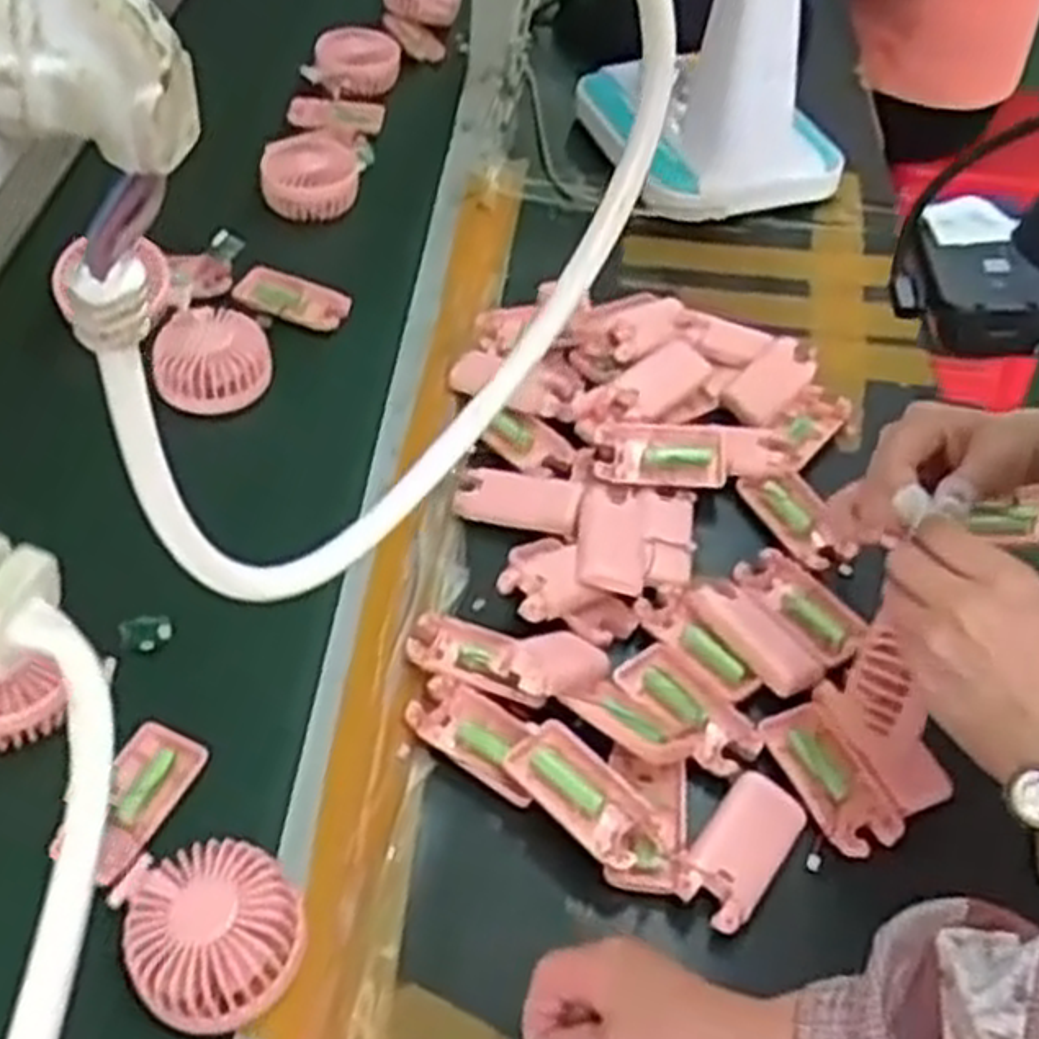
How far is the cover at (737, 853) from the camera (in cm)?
69.1
